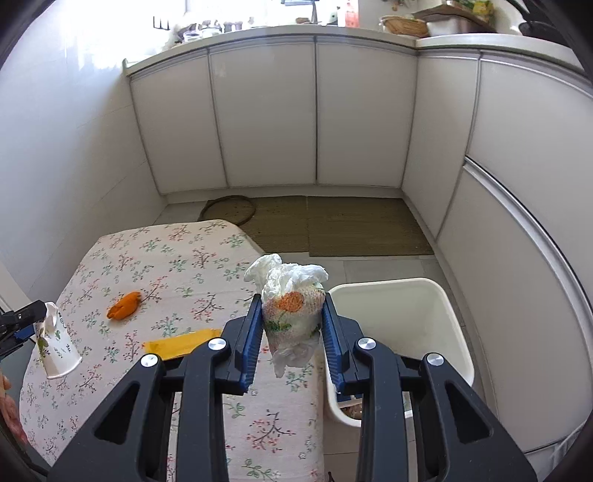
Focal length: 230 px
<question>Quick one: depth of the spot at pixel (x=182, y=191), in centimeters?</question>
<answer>The spot at pixel (x=182, y=191) sits about 105.1 cm away.</answer>
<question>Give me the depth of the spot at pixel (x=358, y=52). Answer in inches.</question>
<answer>It's about 23.2 in away.</answer>
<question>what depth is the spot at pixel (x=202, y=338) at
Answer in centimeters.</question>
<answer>About 28.1 cm from the camera.</answer>
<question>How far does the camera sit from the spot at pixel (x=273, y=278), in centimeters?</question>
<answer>It's 11.1 cm away.</answer>
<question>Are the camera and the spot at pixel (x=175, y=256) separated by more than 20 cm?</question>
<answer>yes</answer>
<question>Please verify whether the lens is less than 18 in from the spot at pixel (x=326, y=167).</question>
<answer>no</answer>
